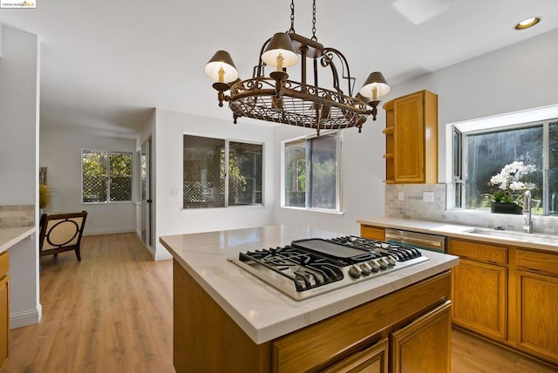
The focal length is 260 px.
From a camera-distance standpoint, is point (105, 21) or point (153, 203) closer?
point (105, 21)

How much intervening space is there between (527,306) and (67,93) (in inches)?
223

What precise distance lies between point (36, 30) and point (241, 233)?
99.4 inches

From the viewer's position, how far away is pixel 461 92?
2.73 meters

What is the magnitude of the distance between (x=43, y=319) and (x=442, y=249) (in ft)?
12.1

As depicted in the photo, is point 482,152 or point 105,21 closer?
point 105,21

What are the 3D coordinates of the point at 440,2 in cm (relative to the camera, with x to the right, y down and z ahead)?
(116, -132, 187)

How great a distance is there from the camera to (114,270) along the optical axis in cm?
388

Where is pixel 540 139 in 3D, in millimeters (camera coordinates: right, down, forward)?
(2409, -430, 2408)

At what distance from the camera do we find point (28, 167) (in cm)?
229

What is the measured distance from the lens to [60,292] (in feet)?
10.0

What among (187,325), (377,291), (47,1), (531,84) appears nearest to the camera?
(377,291)

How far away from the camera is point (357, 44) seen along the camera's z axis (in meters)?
2.43

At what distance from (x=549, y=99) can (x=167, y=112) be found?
4.77 m

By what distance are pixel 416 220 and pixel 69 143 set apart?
758 centimetres

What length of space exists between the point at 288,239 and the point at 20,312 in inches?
99.3

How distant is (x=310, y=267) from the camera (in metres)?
1.07

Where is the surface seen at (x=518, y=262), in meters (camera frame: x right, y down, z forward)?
(1.76, 0.56, 1.92)

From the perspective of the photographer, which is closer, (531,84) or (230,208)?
(531,84)

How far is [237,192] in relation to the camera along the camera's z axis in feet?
17.7

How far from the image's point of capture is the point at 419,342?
1.20m

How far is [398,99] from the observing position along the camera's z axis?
9.65 ft

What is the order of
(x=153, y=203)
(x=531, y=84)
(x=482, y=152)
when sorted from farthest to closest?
1. (x=153, y=203)
2. (x=482, y=152)
3. (x=531, y=84)
